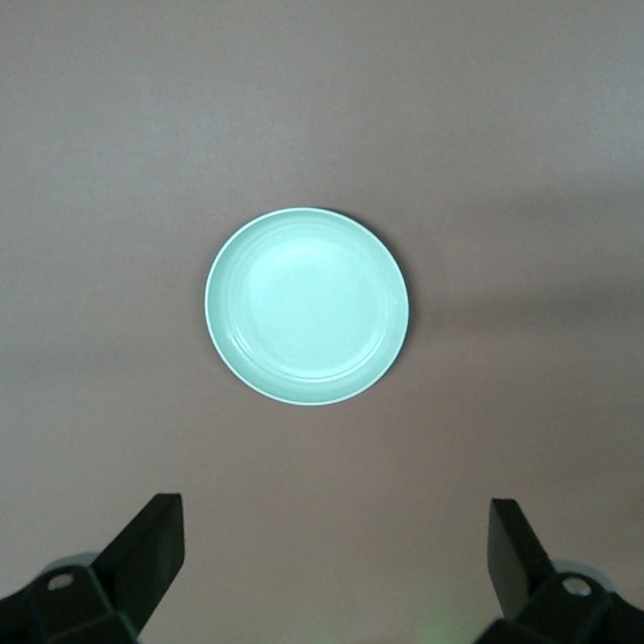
(1) Distance of the green plate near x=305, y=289 from the gripper fingertips? No need to be exact.
Solution: Looks like 15 inches.
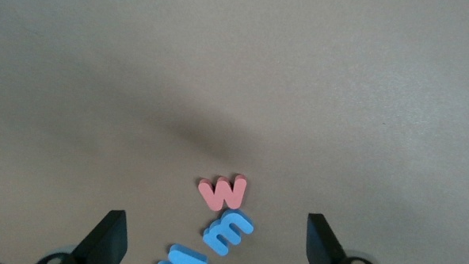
(2) Distance of the blue letter near x=221, y=227 from the gripper fingertips? No need to be exact.
Solution: Looks like 3 inches.
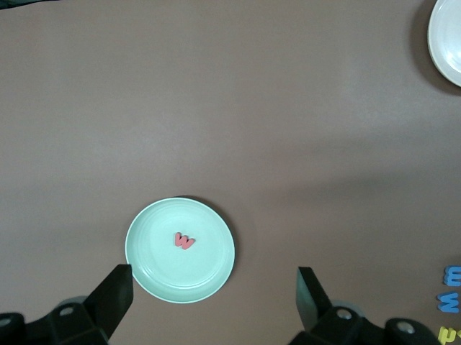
(3) Distance of the green plate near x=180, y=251 from the gripper fingertips? No need to be exact.
Solution: Looks like 15 inches.
